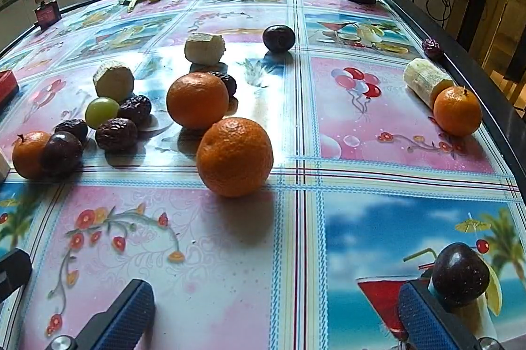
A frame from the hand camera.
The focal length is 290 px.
Not the length, the width: how wide is the larger orange at (x=235, y=154)?
Answer: ~3.4 cm
What depth would a depth sensor at the camera report for the green grape?
Answer: ~16.1 cm
